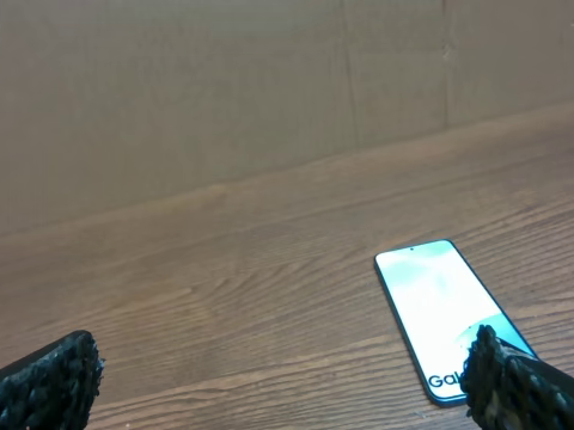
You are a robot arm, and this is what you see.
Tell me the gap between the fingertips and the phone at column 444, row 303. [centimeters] 24.8 centimeters.
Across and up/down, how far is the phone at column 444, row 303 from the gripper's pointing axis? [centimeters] Right: 12.3 centimeters and down: 12.6 centimeters.
